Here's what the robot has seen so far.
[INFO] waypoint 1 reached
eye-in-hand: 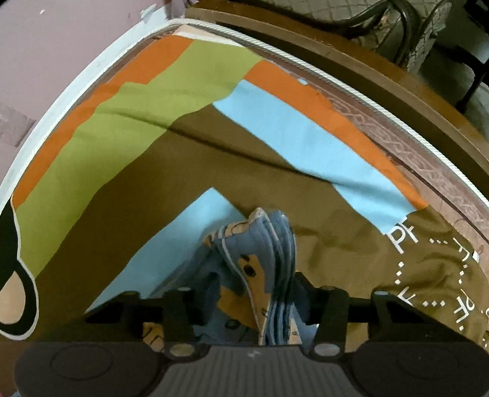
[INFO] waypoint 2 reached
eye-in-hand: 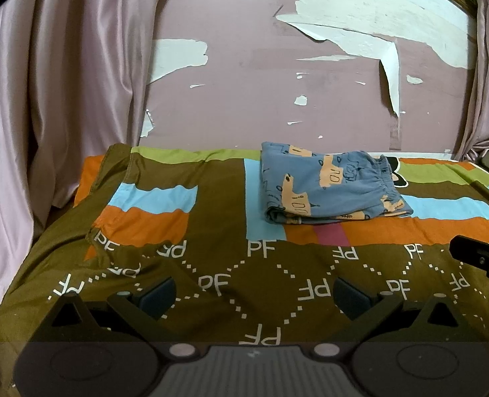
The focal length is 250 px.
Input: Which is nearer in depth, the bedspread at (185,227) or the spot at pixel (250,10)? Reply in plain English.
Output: The bedspread at (185,227), by the look of it.
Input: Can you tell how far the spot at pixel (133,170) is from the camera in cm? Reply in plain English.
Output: That's 39.8 centimetres.
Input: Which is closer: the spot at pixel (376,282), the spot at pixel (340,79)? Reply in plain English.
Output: Closer: the spot at pixel (376,282)
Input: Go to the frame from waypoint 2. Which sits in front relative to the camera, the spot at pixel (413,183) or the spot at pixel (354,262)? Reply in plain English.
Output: The spot at pixel (354,262), by the look of it.
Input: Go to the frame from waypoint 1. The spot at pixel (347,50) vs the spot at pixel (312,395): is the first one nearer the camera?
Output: nope
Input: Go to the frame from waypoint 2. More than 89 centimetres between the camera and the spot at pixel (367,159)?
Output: nope
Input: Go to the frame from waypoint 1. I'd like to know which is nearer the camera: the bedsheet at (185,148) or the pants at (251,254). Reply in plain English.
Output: It's the pants.
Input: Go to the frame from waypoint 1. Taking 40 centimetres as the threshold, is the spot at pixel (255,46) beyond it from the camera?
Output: nope
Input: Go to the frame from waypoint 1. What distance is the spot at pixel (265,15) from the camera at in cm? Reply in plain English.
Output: The camera is 26.5 centimetres from the spot at pixel (265,15).
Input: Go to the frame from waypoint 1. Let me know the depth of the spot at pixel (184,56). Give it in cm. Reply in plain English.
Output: Somewhere near 22.1 centimetres.
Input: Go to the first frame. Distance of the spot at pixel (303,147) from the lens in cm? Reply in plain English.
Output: Maybe 18.9 centimetres.
